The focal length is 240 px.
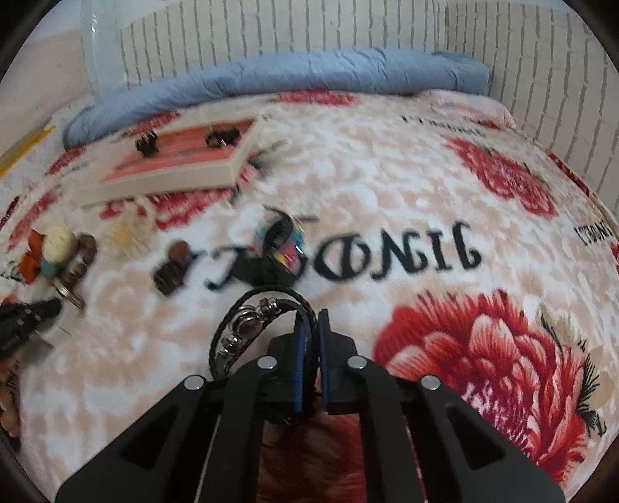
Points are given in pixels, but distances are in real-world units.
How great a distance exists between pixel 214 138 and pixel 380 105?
0.486 metres

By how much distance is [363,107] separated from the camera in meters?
0.532

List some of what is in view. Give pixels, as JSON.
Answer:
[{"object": "black braided bracelet", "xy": [248, 329]}]

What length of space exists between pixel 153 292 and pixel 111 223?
0.175 metres

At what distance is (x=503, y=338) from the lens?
4.99 inches

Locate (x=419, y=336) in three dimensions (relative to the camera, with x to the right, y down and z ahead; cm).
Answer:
(7.2, 5.5, 13.9)

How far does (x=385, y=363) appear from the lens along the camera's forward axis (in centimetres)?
13.0

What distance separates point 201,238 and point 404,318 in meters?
0.194

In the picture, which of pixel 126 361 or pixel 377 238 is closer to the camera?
pixel 126 361

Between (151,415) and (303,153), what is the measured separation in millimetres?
349

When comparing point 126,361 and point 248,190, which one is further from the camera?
point 248,190

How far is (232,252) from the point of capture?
203mm

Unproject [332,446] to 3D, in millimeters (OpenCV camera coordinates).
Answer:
(11, 97, 92)

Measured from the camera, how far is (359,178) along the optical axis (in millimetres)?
273

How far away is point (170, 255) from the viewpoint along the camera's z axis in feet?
0.653

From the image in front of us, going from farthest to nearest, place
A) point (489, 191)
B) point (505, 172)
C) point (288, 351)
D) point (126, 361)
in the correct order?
point (505, 172) > point (489, 191) > point (126, 361) > point (288, 351)

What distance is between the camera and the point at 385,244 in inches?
7.82

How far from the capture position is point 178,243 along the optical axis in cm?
20.8
